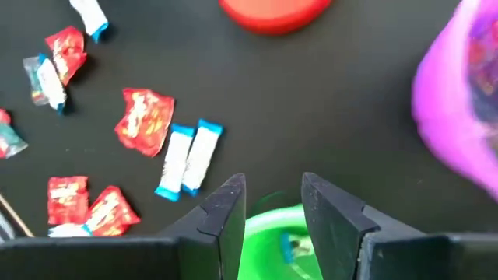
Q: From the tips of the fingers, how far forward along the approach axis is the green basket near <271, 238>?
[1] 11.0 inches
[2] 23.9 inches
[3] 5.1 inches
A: [3] 5.1 inches
